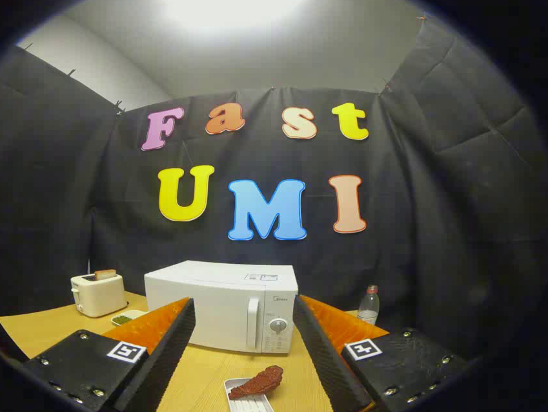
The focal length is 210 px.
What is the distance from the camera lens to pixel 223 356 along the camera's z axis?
0.409 meters

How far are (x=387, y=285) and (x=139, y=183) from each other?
1383 mm

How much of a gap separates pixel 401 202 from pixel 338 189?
0.329 meters

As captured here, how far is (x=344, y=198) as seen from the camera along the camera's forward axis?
93.2 centimetres

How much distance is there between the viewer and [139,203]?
94.7cm

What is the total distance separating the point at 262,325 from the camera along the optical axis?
42.3 cm

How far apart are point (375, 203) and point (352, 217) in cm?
14.9

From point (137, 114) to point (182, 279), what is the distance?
1310mm

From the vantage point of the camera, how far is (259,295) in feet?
1.422

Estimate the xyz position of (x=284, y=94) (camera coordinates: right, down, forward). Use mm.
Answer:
(89, -773, 1115)

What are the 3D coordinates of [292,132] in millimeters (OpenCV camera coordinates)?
(105, -429, 1030)

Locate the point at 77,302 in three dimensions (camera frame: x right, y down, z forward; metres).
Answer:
(-0.685, 0.390, 0.420)

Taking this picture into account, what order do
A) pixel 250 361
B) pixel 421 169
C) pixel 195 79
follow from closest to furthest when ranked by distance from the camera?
pixel 250 361 < pixel 421 169 < pixel 195 79

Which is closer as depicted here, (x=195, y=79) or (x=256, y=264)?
(x=256, y=264)

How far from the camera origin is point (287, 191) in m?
0.941

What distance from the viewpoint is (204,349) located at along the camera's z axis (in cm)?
42.9

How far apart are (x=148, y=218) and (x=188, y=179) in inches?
12.03

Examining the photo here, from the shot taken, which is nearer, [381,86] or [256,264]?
[256,264]

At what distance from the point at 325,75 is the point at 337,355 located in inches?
108.86

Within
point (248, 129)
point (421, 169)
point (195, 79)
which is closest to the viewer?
point (421, 169)

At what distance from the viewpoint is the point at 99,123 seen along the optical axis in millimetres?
924

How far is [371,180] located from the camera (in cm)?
94.9

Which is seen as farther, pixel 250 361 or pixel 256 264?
pixel 256 264
